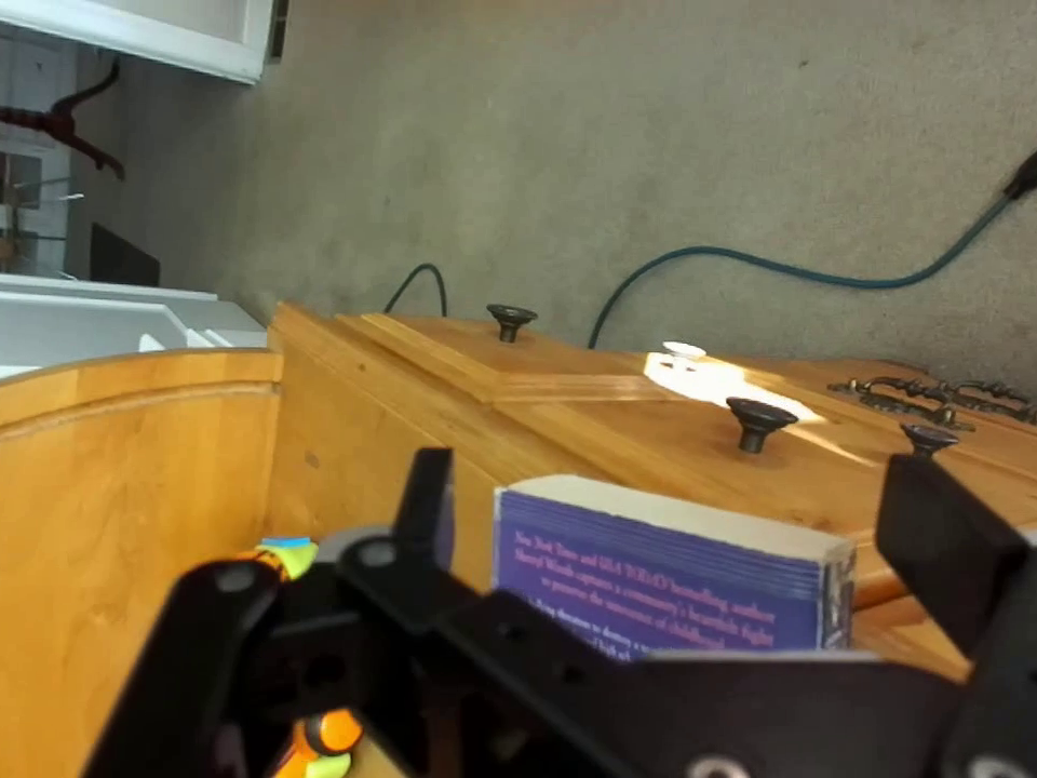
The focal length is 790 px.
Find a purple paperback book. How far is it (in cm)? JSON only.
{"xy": [649, 585], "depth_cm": 19.3}
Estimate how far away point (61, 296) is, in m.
2.562
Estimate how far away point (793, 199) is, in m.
1.047
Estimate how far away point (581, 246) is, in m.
1.393
